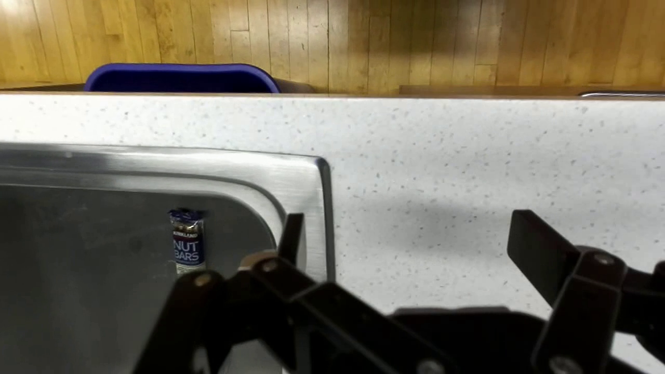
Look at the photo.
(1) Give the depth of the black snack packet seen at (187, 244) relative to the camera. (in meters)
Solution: 0.463
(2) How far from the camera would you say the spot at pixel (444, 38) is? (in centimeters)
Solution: 101.9
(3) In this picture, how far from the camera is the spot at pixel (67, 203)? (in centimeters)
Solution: 48.6
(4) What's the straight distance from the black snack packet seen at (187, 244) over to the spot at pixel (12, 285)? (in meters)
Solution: 0.219
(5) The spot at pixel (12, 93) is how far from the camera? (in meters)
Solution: 0.308
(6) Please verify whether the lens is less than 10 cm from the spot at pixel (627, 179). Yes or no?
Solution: No
